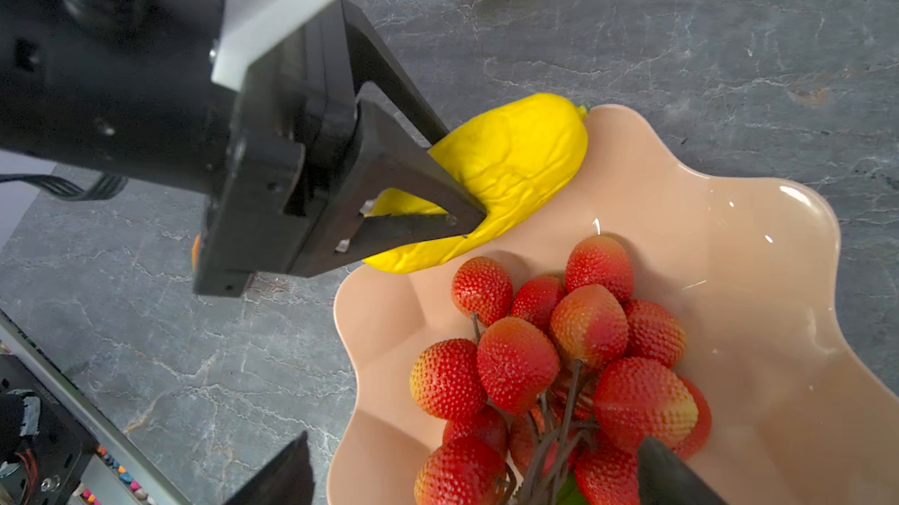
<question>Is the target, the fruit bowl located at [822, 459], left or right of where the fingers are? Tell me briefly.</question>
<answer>Right for the fruit bowl located at [822, 459].</answer>
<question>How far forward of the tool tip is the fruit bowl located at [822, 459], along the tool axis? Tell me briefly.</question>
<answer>The fruit bowl located at [822, 459]: 0.034 meters.</answer>
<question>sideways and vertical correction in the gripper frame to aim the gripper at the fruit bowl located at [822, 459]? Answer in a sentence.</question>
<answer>You'd move 0.140 meters right and 0.050 meters down.</answer>
